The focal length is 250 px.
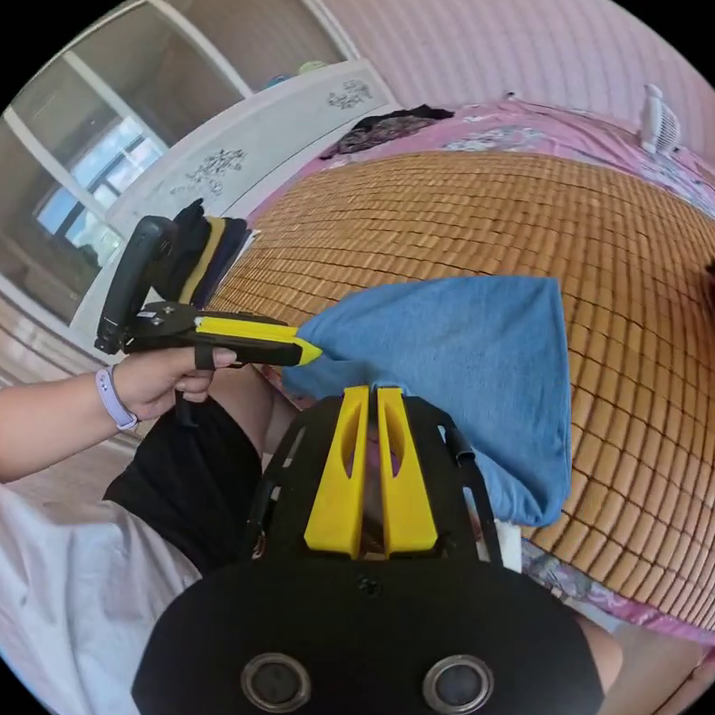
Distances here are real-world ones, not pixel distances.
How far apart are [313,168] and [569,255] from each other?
1.585 m

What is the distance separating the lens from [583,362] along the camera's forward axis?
10.15 inches

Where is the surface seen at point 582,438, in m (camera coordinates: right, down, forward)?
(0.266, 0.087, 0.217)

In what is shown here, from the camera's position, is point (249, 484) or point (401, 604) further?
point (249, 484)

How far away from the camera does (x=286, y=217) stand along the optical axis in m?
1.021

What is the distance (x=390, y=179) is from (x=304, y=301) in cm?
58.7

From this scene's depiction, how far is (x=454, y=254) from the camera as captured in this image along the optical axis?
468 mm

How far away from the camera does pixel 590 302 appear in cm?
28.6

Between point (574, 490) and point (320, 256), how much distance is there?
72.5cm

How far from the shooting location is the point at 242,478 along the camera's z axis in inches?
15.93

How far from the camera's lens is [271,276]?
2.444 ft

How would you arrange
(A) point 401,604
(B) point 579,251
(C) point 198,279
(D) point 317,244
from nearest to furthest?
(A) point 401,604, (B) point 579,251, (D) point 317,244, (C) point 198,279

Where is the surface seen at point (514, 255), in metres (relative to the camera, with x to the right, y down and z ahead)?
(0.287, -0.200, 0.405)

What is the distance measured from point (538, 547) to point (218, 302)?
1.063 m

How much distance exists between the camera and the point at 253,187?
1.315 m

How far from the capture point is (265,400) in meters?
0.573

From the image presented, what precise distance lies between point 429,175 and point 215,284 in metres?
0.895

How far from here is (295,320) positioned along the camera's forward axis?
1.848 feet

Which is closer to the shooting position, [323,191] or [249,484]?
[249,484]

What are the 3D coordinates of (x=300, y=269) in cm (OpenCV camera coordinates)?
(-15.8, -24.4, 68.1)

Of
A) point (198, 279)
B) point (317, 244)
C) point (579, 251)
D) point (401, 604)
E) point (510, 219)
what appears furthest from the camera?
point (198, 279)

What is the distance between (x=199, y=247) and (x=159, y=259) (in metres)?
0.192

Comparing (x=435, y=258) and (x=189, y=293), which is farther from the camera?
(x=189, y=293)
